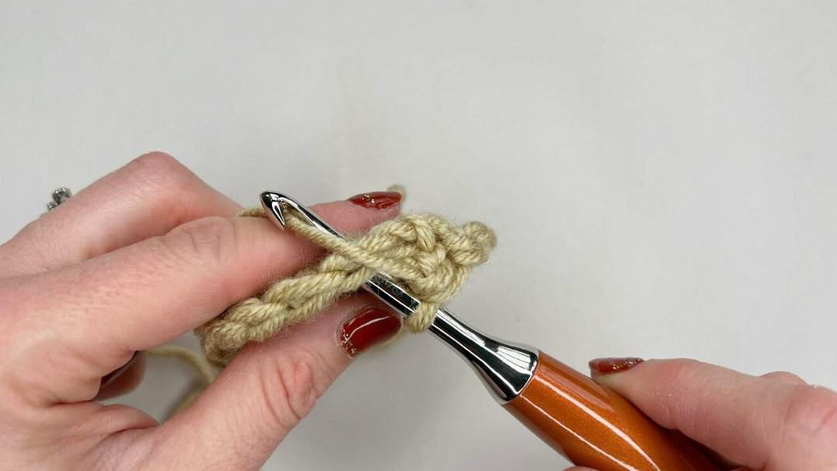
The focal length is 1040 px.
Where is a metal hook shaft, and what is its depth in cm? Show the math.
Position in the image: (445, 325)
Edge pixels: (261, 194), (525, 383)
Span in pixels = sqrt((525 - 261)**2 + (383 - 194)**2) = 325 px
Actual span ~ 7.0 cm
Depth = focal length * actual span / span in pixels = 1040 * 7.0 / 325 = 22.4 cm
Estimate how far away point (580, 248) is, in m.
0.28
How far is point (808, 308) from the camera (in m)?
0.29
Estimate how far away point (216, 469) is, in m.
0.21
